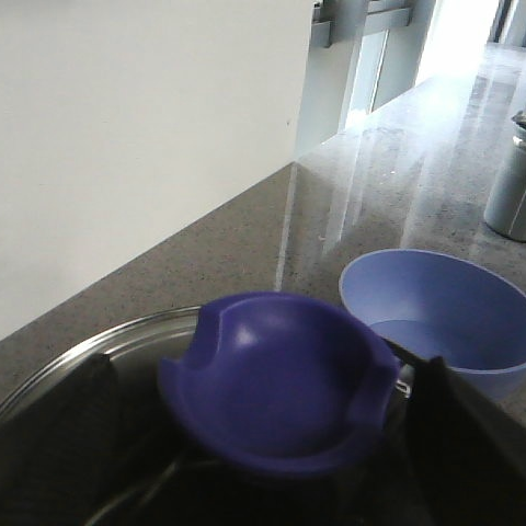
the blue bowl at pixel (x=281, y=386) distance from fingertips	0.7 inches
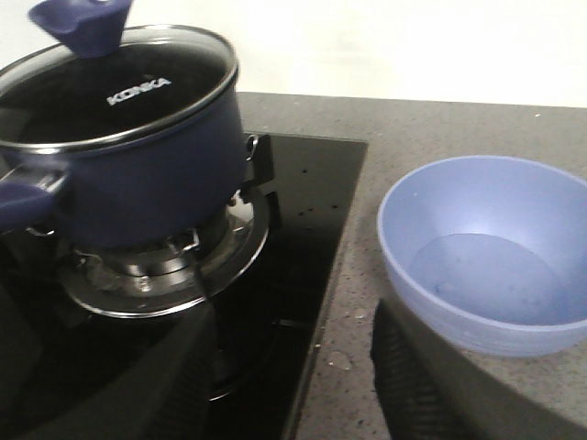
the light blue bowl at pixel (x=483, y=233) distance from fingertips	10.9 inches
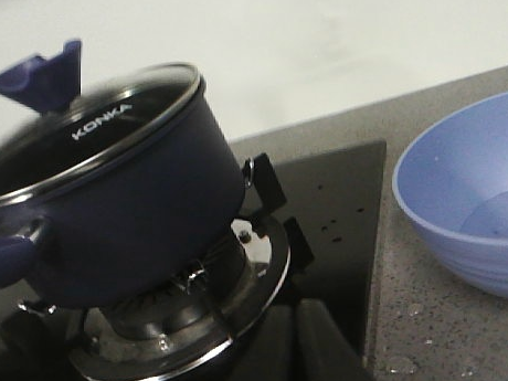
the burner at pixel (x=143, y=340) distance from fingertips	11.1 inches
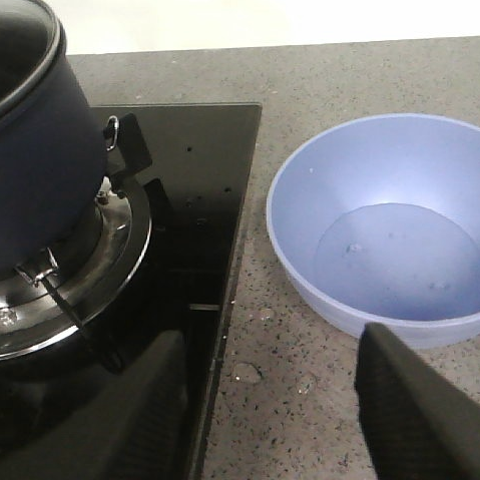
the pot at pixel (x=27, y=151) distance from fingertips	7.3 inches
